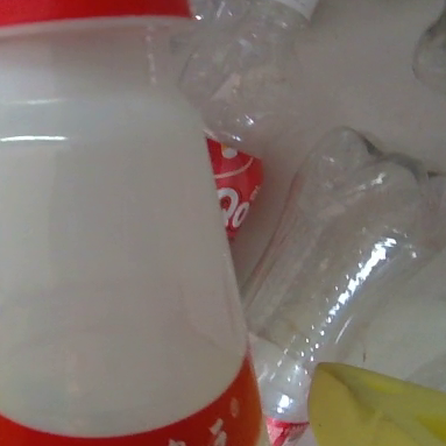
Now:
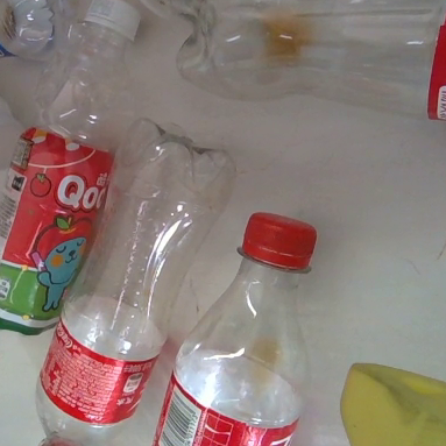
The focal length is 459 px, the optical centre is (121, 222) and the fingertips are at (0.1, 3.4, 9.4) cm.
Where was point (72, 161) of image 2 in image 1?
[229, 171]
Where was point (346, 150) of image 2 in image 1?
out of view
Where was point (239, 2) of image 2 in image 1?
out of view
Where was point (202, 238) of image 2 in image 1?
[403, 279]
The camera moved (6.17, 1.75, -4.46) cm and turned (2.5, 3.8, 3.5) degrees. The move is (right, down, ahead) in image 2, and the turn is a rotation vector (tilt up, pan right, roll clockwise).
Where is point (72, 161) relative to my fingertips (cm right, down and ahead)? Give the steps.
In image 1: (229, 171)
Lens distortion: small
With the camera's turn undone = (229, 171) rotated by (-2.5, -3.8, -3.5) degrees = (194, 186)
Disparity in x = 194 - 72 = 122 px
Pixels from centre = 194 - 121 = 73 px
Depth = (focal length * move right - pixels from centre * move ahead) / disparity = (459 * 6.17 - 73 * (-4.46)) / 122 = (2832.03 - (-325.58)) / 122 = 3157.61 / 122 = 25.9 cm
Right of the camera = (x - centre x) * depth / focal length = (72 - 121) * 25.9 / 459 = -2.8 cm
Down from the camera = (y - centre y) * depth / focal length = (161 - 222) * 25.9 / 459 = -3.4 cm
From the fingertips = (right, down, depth) - fingertips = (-2.8, -3.4, 25.9) - (0.1, 3.4, 9.4) = (-2.9, -6.8, 16.5) cm
If I closed now, would that point be between the fingertips? no
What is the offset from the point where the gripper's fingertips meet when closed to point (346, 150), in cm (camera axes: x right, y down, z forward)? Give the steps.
In image 1: out of view, so can't triangulate
Estimated depth: about 21.3 cm
Right of the camera = (x - centre x) * depth / focal length = (346 - 121) * 21.3 / 459 = 10.4 cm
Down from the camera = (y - centre y) * depth / focal length = (150 - 222) * 21.3 / 459 = -3.3 cm
From the fingertips = (right, down, depth) - fingertips = (10.4, -3.3, 21.3) - (0.1, 3.4, 9.4) = (10.3, -6.7, 11.9) cm
If I closed now, would that point be between the fingertips? no
